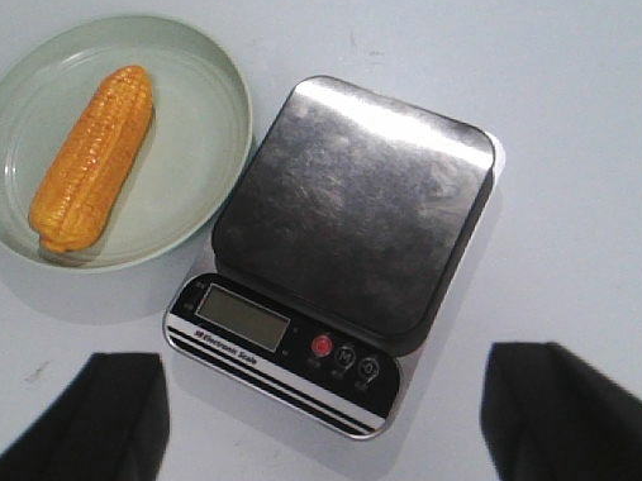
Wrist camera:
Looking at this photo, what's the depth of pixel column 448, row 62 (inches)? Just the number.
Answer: 17.4
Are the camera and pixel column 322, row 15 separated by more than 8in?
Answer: Yes.
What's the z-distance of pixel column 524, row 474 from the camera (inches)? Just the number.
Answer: 3.7
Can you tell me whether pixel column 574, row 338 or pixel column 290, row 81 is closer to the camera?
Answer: pixel column 574, row 338
